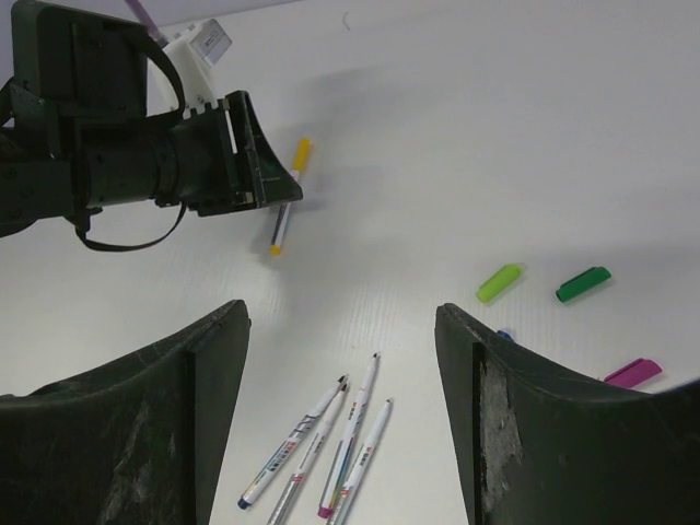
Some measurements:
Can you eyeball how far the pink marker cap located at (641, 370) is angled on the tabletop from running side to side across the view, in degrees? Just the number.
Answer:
24
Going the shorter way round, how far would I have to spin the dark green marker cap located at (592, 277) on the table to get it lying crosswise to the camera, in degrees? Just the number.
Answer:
22
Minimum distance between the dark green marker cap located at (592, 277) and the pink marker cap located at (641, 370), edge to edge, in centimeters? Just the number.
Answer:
6.0
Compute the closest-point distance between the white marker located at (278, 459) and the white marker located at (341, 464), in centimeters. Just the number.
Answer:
1.4
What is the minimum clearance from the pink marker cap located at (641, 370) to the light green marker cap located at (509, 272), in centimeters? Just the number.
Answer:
9.7
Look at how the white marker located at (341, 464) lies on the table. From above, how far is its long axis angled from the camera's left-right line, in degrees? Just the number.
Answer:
70
